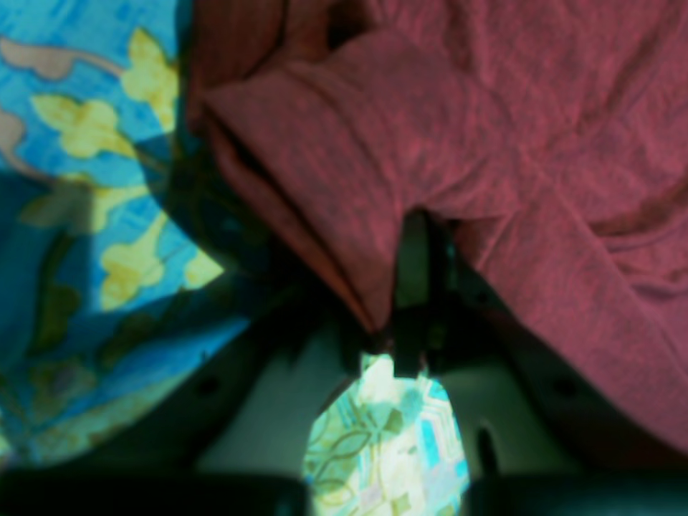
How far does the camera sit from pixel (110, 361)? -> Roughly 9.6 centimeters.
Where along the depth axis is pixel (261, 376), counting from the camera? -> Close to 6.7 centimeters.
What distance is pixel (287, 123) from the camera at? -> About 8.6 centimeters from the camera.
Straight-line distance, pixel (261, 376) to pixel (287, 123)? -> The distance is about 5.2 centimeters.
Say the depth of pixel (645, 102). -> Approximately 15.9 centimeters.
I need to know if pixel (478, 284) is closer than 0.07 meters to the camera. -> Nope
